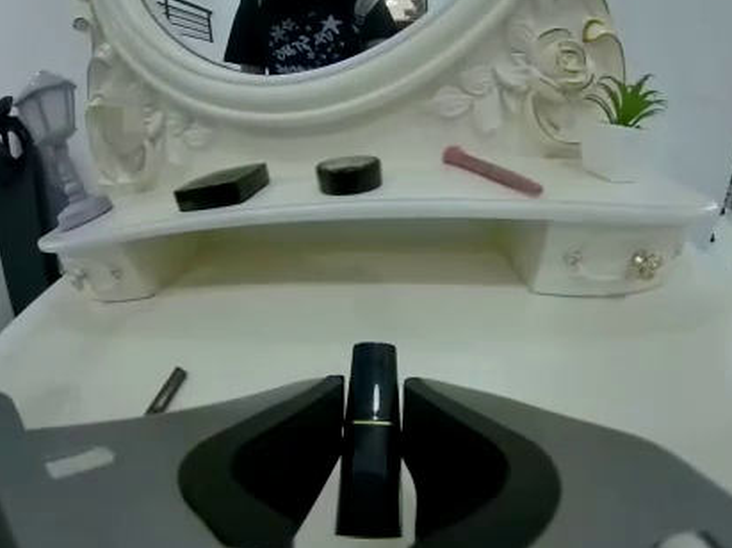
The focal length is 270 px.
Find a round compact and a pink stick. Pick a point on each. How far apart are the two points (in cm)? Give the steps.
Round compact: pixel (349, 177), depth ≈ 18.0 cm
Pink stick: pixel (490, 173), depth ≈ 18.9 cm
Offset across the image ≈ 10.3 cm
Depth offset = 18.9 − 18.0 = 0.9 cm
Straight-line distance = √(offset across the image² + depth offset²) = √(10.3² + 0.9²) = 10.3 cm
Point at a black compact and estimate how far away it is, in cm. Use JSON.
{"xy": [219, 187], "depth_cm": 18.4}
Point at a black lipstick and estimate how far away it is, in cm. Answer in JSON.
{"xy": [369, 443], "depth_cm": 9.2}
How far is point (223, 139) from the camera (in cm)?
26.2
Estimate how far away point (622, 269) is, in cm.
17.5
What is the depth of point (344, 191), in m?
0.18
